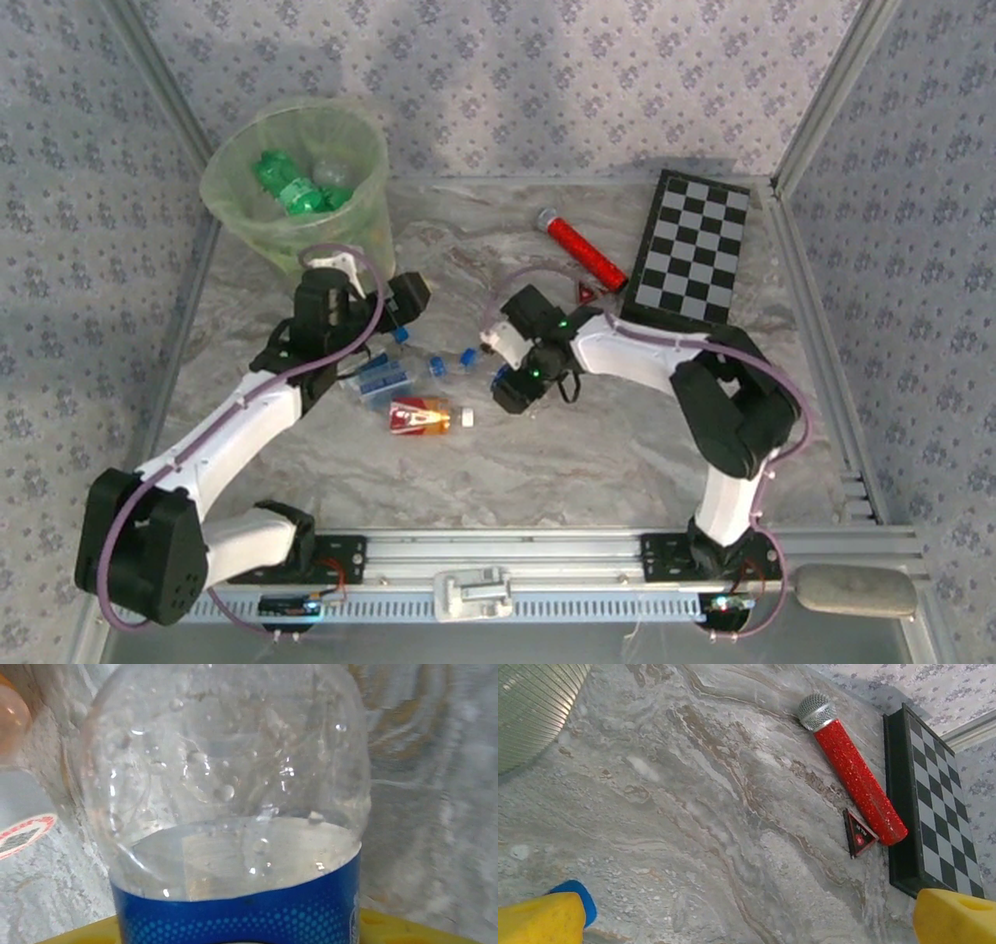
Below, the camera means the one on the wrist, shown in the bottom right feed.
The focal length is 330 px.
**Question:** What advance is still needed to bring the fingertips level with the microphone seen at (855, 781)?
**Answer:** Around 33.3cm to go.

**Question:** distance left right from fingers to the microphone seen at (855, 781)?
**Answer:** Close to 14.7cm right.

